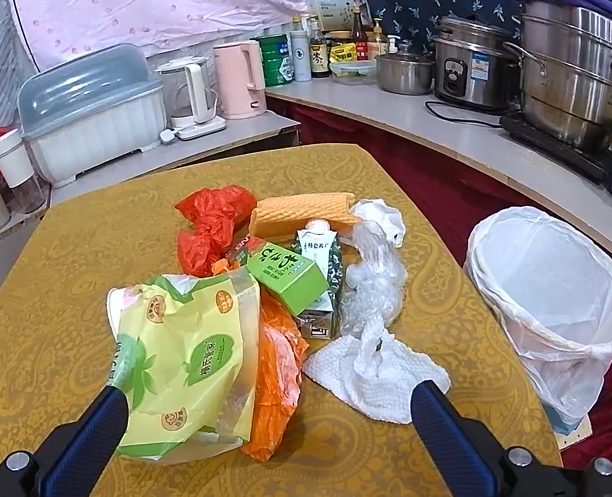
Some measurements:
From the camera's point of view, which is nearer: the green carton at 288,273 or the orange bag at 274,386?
orange bag
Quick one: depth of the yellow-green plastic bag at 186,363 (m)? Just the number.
0.236
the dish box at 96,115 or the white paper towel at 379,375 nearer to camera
white paper towel
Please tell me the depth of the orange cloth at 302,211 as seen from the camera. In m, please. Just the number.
0.374
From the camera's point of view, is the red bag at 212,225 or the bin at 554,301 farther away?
bin
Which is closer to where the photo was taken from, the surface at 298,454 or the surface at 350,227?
surface at 298,454
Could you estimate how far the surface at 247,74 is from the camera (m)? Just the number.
0.932
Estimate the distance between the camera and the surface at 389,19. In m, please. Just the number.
1.196
